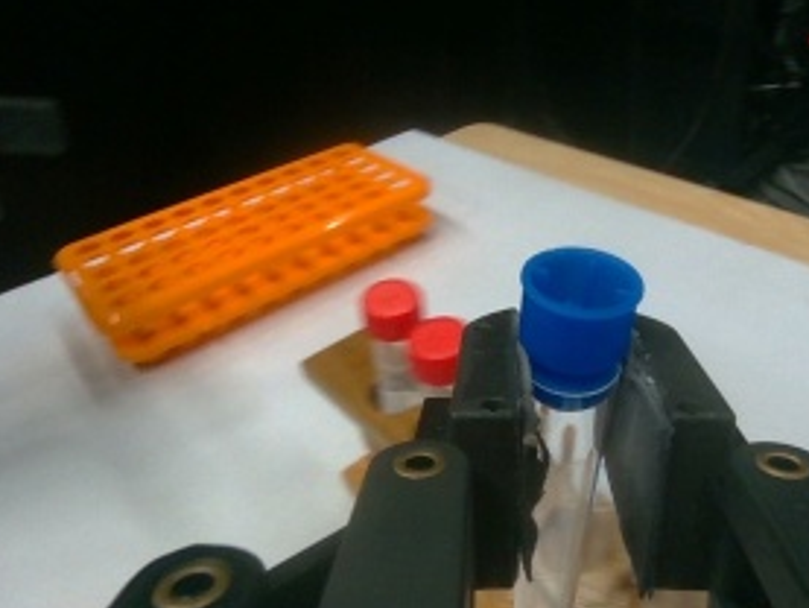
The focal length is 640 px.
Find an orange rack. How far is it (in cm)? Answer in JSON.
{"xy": [185, 270], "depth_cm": 40.3}
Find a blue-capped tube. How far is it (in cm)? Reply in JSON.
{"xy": [582, 285], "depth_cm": 7.7}
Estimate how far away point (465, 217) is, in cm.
52.4
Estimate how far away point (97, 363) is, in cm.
41.1
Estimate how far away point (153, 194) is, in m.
1.016
